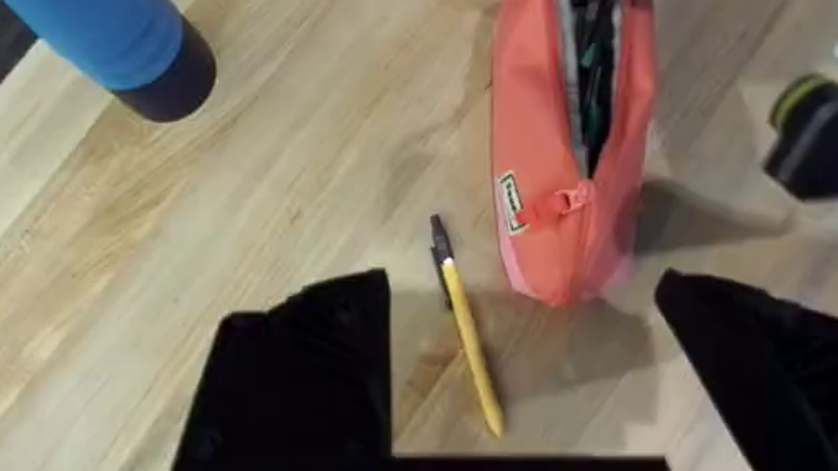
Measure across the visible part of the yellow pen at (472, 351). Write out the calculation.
Real span ≈ 14.7 cm
Opposite edges: (431, 217), (499, 437)
Span in pixels = √((499 − 431)² + (437 − 217)²) = 230 px
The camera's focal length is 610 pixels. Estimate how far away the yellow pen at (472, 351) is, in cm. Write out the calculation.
Distance = focal length × real span ÷ span in pixels = 610 × 14.7 ÷ 230 = 39.0 cm
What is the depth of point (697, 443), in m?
0.370
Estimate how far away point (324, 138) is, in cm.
43.5
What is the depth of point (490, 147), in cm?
41.9
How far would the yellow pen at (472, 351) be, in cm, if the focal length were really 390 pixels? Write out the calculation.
Distance = focal length × real span ÷ span in pixels = 390 × 14.7 ÷ 230 = 24.9 cm
